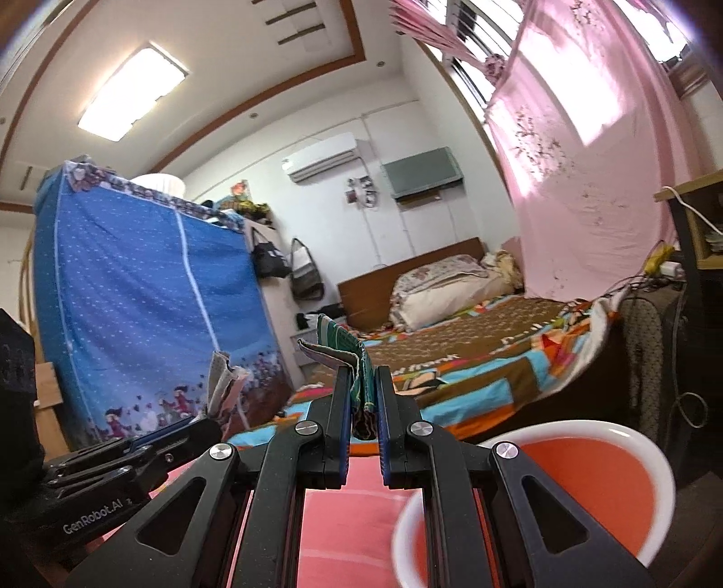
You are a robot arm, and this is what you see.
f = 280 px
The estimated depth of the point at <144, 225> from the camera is 102.1cm.
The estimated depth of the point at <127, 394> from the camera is 71.0cm.
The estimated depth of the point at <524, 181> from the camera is 129.5cm.
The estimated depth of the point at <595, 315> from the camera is 52.2cm.
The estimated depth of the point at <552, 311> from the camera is 99.4cm.
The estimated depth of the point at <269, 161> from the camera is 284.1cm.
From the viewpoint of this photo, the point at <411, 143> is 255.9cm away.
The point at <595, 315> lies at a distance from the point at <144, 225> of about 177.2cm.
